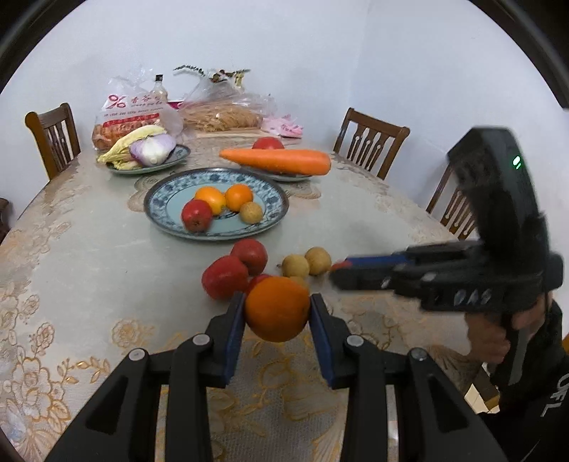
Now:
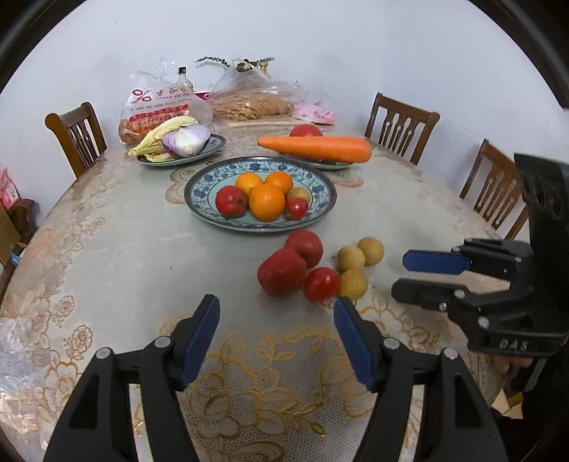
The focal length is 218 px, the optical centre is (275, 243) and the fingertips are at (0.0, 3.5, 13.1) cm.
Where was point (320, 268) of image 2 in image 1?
[261, 275]
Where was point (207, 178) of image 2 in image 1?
[168, 187]
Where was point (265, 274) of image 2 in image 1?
[207, 280]
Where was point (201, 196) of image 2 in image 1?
[159, 205]
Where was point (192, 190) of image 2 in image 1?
[152, 199]
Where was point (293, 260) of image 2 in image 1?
[235, 267]
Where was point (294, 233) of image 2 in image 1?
[240, 241]
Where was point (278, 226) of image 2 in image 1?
[228, 234]
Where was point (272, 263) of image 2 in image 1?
[214, 269]
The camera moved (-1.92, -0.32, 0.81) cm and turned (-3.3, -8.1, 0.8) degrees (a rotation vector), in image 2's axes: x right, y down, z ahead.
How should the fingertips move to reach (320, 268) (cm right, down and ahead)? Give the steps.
In image 1: (261, 275)
Lens distortion: small
Corrected for the turn = (261, 275) rotated by (3.3, 8.1, -0.8) degrees = (292, 262)
Shift in x = 292 - 320 = -28 px
Pixels from centre = 292 - 275 = 17 px
Depth = (focal length × move right - pixels from centre × move ahead) / shift = (218 × (-1.92) - 17 × 0.81) / (-28) = (-418.56 - 13.77) / (-28) = -432.33 / (-28) = 15.4 cm
Right of the camera = (x - centre x) × depth / focal length = (320 - 275) × 15.4 / 218 = 3.2 cm
Down from the camera = (y - centre y) × depth / focal length = (268 - 243) × 15.4 / 218 = 1.8 cm
Offset = (right, down, depth) - fingertips = (3.2, 1.8, 15.4) - (0.0, 3.5, 13.1) = (3.2, -1.7, 2.3) cm
If I closed now, would that point be between the fingertips? no
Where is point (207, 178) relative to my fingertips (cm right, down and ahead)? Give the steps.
In image 1: (168, 187)
Lens distortion: too large to triangulate
Depth by eye ≈ 26.8 cm
Right of the camera ≈ -8.9 cm
Down from the camera ≈ -8.5 cm
Offset = (right, down, depth) - fingertips = (-8.9, -8.5, 26.8) - (0.0, 3.5, 13.1) = (-8.9, -12.0, 13.7) cm
If I closed now, would that point be between the fingertips? no
